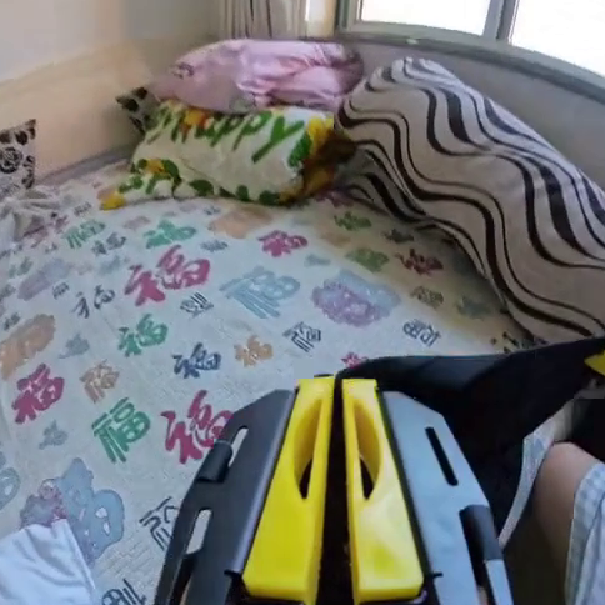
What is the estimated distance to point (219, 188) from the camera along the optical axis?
1540 mm

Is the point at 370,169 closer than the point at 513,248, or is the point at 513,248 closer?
the point at 513,248

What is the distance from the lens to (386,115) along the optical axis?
1101 mm

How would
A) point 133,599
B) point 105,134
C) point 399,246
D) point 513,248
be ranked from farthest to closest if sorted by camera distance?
point 105,134
point 399,246
point 513,248
point 133,599

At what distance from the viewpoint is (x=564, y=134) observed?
109.0 centimetres

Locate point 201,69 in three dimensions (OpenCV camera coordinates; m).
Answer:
(-0.514, -1.169, 1.537)

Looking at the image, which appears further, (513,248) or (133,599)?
(513,248)

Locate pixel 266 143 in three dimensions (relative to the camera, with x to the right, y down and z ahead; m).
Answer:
(-0.153, -0.649, 1.372)

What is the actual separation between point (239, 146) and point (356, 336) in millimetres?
1025

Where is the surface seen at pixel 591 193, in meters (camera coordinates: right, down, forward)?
(0.813, -0.363, 0.781)

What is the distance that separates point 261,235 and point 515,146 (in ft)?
2.886

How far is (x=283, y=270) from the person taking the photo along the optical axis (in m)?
1.086

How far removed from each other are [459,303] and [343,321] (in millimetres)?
374

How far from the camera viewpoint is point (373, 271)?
1102mm

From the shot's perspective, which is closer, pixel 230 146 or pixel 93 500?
pixel 93 500

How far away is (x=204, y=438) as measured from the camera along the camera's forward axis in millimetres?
656

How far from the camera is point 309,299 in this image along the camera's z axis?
0.979 m

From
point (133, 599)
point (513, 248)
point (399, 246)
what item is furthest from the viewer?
point (399, 246)

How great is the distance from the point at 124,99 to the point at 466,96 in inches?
79.36

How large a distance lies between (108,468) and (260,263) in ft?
2.395

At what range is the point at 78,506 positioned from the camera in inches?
21.18

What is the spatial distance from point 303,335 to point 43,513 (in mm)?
718

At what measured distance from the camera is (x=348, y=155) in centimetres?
151.8
